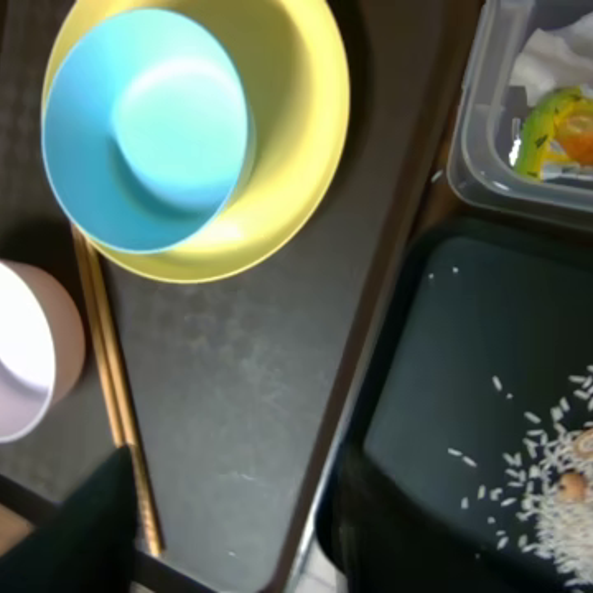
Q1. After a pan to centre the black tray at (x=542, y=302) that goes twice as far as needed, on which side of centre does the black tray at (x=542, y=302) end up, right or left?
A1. left

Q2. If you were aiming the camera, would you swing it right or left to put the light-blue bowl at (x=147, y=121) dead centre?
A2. left

